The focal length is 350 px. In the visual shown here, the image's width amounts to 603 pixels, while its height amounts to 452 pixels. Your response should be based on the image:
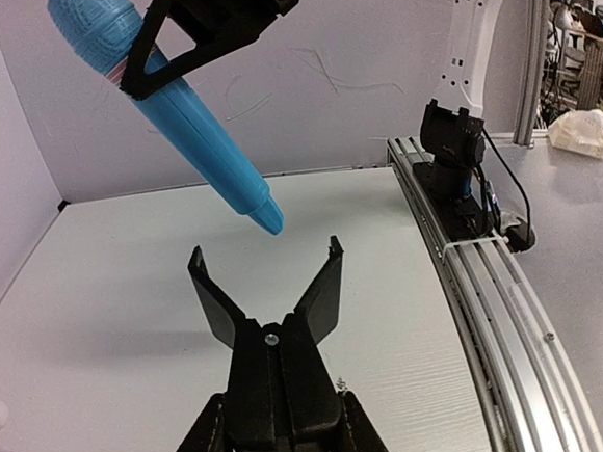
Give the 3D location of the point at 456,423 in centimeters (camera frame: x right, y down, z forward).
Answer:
(14.9, 18.5, 27.7)

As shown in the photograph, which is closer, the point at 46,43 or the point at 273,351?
the point at 273,351

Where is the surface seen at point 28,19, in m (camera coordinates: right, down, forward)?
(-0.522, -0.406, 0.458)

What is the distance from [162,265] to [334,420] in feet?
1.54

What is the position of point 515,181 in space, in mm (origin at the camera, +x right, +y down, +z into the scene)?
(382, -79, 551)

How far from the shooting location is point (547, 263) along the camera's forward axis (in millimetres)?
404

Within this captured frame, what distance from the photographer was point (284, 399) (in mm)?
84

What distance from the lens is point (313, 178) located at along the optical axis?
639 millimetres

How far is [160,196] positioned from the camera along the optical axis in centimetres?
65.0

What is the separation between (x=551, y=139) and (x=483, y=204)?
1.240 ft

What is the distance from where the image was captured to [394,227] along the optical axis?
50.9 cm

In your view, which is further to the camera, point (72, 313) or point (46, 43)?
point (46, 43)

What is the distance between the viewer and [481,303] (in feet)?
1.24

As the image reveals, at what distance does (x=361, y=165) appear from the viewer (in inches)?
27.54

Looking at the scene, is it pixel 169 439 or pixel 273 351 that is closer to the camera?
pixel 273 351

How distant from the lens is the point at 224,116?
0.63m

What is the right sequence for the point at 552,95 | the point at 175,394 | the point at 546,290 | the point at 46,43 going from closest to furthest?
the point at 175,394 → the point at 546,290 → the point at 46,43 → the point at 552,95

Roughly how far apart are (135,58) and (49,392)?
0.41 m

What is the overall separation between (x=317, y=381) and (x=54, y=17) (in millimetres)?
219

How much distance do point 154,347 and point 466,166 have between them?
0.47 meters

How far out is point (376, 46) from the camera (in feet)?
1.83

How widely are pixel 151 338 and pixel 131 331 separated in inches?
1.28

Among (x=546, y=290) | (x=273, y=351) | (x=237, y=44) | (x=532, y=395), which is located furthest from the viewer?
(x=546, y=290)
